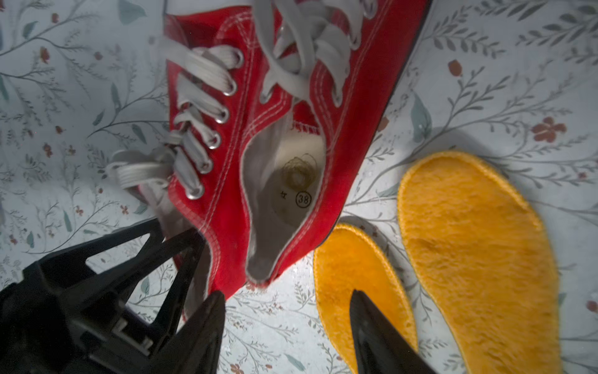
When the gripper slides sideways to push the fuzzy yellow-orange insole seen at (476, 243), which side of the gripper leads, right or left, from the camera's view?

Right.

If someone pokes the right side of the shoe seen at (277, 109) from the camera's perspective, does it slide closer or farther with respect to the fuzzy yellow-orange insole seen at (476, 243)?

Farther.

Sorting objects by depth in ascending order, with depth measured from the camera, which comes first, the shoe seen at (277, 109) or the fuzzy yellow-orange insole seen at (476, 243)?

The shoe.

